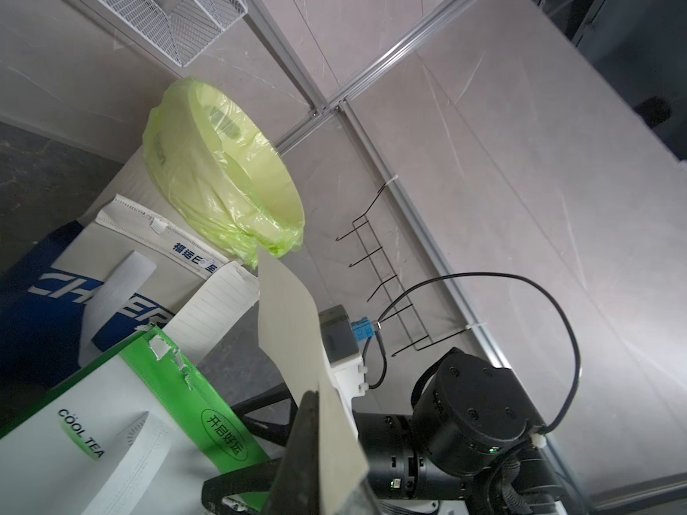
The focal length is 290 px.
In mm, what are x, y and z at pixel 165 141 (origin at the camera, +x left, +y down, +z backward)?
(230, -140, -348)

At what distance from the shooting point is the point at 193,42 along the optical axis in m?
0.40

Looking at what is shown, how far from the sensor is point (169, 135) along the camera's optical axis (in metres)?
0.35

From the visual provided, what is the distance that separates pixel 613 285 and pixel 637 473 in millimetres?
327

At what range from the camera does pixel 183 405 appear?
21.7 centimetres

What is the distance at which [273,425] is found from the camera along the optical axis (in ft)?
0.81

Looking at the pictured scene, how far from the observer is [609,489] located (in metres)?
0.61

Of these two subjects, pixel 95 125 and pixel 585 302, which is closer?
pixel 95 125

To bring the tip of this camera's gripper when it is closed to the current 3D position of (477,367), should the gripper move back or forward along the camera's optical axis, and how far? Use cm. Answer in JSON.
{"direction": "forward", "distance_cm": 12.7}

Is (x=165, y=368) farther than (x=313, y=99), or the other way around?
(x=313, y=99)

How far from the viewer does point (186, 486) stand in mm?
225

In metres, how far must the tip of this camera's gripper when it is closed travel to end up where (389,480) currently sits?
0.18

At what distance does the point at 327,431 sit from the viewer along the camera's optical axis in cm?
7.6

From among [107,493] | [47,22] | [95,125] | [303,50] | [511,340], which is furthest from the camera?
[511,340]

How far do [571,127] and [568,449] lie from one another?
62.6cm

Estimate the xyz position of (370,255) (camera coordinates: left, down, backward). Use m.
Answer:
(-0.069, -0.008, -0.777)

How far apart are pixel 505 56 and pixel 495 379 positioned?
0.77m

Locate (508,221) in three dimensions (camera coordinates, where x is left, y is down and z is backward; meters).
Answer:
(-0.370, -0.078, -0.684)

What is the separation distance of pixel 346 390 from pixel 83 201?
1.815ft

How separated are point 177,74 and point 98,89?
138mm

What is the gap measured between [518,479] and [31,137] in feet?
2.54

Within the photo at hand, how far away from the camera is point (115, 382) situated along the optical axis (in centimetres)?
20.4

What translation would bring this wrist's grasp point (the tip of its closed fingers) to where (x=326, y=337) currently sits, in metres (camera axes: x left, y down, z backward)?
(0.006, 0.008, -0.119)

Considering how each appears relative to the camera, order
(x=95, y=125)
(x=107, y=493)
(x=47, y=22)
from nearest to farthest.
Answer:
1. (x=107, y=493)
2. (x=47, y=22)
3. (x=95, y=125)

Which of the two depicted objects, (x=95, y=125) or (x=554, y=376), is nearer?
(x=95, y=125)

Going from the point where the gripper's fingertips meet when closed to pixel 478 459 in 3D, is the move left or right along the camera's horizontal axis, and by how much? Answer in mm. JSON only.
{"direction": "right", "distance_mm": 98}

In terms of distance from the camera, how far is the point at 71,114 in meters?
0.48
